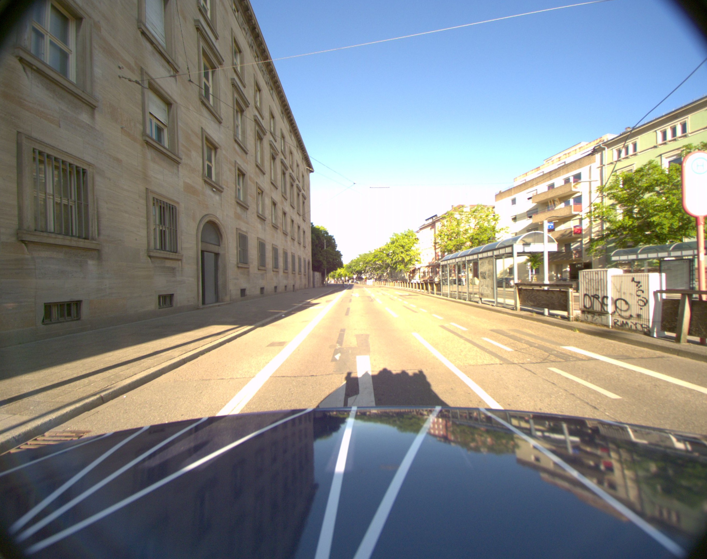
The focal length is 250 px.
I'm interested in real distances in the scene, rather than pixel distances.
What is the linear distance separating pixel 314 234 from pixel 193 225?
40.3 metres

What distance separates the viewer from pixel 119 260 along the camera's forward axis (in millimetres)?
7883

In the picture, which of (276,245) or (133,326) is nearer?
(133,326)

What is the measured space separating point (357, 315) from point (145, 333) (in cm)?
744

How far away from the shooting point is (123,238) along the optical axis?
800cm

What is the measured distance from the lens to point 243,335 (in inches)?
298

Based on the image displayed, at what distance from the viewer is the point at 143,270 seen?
8.71m

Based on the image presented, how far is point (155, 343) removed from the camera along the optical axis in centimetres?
643

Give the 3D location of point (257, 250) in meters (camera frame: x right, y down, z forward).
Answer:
(-7.36, -2.35, 18.76)

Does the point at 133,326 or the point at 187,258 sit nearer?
the point at 133,326

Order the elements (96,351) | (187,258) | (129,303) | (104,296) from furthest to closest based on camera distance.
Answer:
(187,258) > (129,303) > (104,296) > (96,351)

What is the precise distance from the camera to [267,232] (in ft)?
68.9

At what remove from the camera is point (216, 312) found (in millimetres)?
11869

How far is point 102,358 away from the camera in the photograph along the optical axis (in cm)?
519

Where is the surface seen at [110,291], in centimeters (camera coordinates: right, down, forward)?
(-744, 29, 756)

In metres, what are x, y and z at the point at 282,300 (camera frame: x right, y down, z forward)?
(-5.45, 1.37, 18.68)

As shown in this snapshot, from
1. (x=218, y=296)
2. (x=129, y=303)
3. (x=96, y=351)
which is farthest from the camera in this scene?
(x=218, y=296)

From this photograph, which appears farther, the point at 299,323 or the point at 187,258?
the point at 187,258

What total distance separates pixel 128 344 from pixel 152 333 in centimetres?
116

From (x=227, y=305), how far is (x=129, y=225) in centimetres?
650

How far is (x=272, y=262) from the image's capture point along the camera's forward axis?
22.1 metres

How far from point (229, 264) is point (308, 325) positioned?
8217 millimetres

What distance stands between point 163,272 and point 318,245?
152 feet
